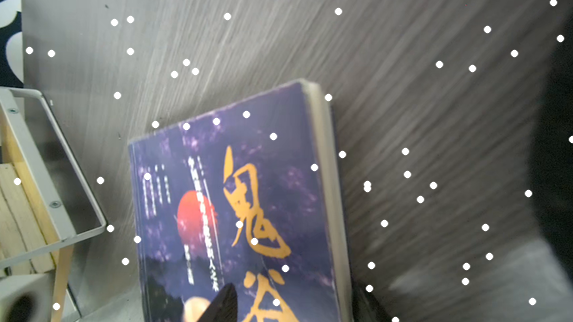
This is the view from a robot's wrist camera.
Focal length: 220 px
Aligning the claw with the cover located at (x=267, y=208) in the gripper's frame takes 1.2 cm to the left and 3.7 cm up.
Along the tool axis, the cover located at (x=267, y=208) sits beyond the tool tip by 0.7 cm.
